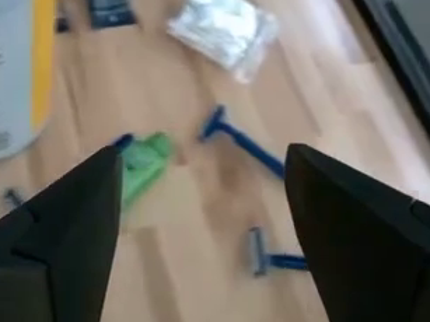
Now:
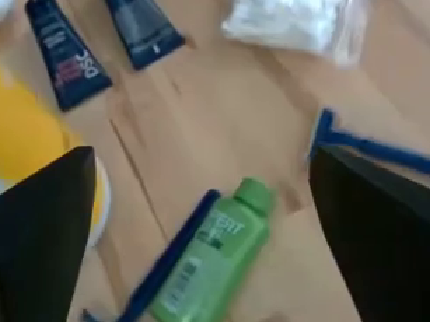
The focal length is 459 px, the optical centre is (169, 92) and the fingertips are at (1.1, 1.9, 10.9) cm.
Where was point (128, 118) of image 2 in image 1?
[76, 61]
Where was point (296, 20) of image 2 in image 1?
[221, 40]
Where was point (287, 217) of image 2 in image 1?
[176, 167]
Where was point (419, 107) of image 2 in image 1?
[276, 126]
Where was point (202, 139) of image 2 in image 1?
[130, 96]
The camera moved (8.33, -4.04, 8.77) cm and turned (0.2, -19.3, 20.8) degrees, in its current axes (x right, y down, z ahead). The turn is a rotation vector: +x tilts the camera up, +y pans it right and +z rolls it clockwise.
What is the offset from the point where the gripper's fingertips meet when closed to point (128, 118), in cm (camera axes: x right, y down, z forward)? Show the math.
In image 1: (76, 61)
Lens distortion: small
Corrected for the turn = (76, 61) rotated by (-0.2, 19.3, -20.8) degrees = (224, 70)
Shift in x = 224 - 128 = 96 px
Pixels from centre = 224 - 169 = 55 px
Depth = (focal length * move right - pixels from centre * move ahead) / shift = (459 * 8.33 - 55 * 8.77) / 96 = (3823.47 - 482.35) / 96 = 3341.12 / 96 = 34.8 cm
Right of the camera = (x - centre x) * depth / focal length = (128 - 169) * 34.8 / 459 = -3.1 cm
Down from the camera = (y - centre y) * depth / focal length = (118 - 92) * 34.8 / 459 = 2.0 cm
From the fingertips = (right, down, depth) - fingertips = (-3.1, 2.0, 34.8) - (1.1, 1.9, 10.9) = (-4.2, 0.1, 23.9) cm
Between the fingers? no
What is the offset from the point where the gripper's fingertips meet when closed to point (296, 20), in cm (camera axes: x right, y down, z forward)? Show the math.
In image 1: (221, 40)
Lens distortion: small
Corrected for the turn = (221, 40) rotated by (-0.2, 19.3, -20.8) degrees = (362, -9)
Shift in x = 362 - 296 = 66 px
Pixels from centre = 362 - 169 = 193 px
Depth = (focal length * move right - pixels from centre * move ahead) / shift = (459 * 8.33 - 193 * 8.77) / 66 = (3823.47 - 1692.61) / 66 = 2130.86 / 66 = 32.3 cm
Right of the camera = (x - centre x) * depth / focal length = (296 - 169) * 32.3 / 459 = 8.9 cm
Down from the camera = (y - centre y) * depth / focal length = (20 - 92) * 32.3 / 459 = -5.1 cm
From the fingertips = (right, down, depth) - fingertips = (8.9, -5.1, 32.3) - (1.1, 1.9, 10.9) = (7.8, -7.0, 21.4) cm
Between the fingers? no
